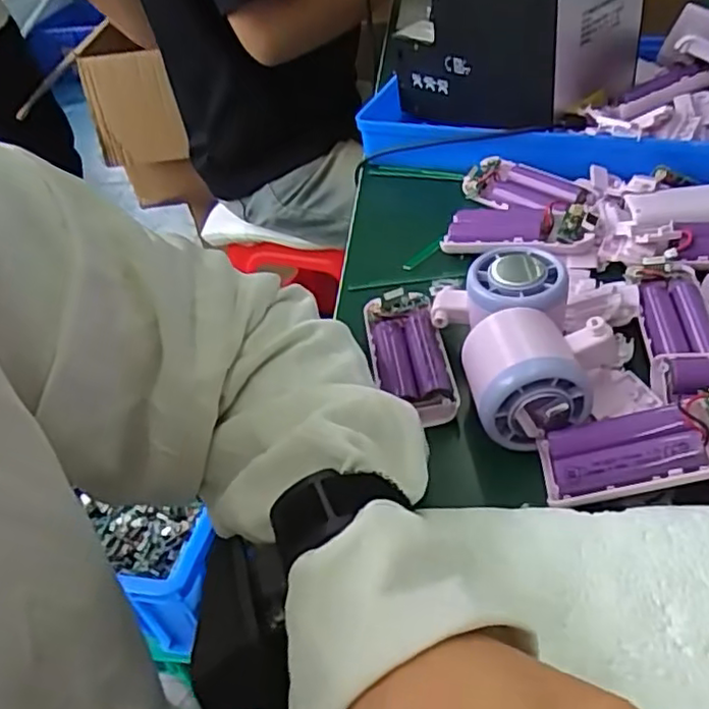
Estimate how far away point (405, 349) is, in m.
0.374
